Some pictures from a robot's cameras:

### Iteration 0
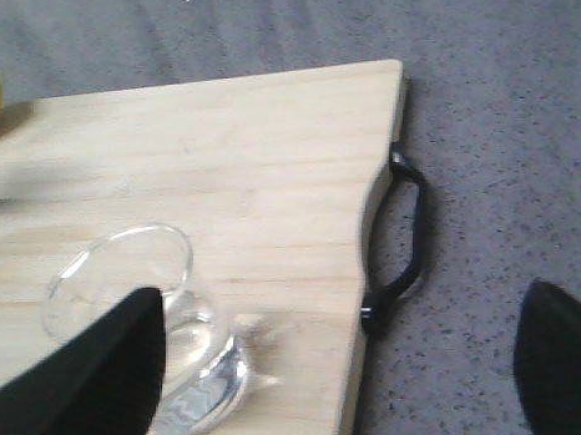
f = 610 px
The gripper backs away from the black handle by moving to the left.

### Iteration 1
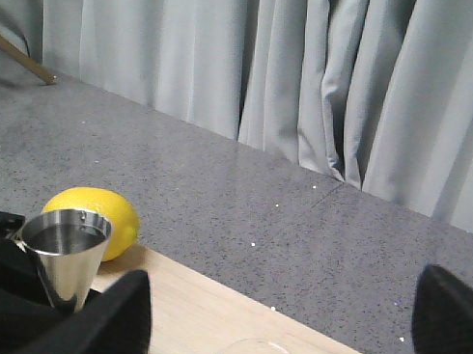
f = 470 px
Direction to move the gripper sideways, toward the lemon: left.
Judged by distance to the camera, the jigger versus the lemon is closer.
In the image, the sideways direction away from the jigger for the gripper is right.
